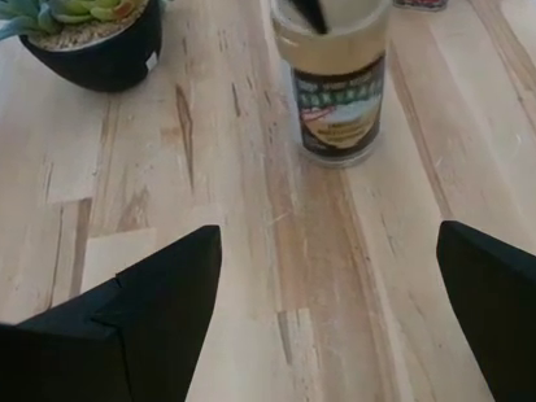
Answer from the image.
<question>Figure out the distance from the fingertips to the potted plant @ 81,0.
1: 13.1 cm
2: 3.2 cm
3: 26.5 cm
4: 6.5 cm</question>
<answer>3</answer>
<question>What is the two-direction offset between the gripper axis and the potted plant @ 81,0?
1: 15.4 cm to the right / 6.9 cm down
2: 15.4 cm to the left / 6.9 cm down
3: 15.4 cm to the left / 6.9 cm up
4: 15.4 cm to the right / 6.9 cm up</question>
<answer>3</answer>
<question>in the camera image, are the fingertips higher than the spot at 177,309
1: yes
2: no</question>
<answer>1</answer>
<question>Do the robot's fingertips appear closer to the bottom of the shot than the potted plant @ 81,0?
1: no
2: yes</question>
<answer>2</answer>
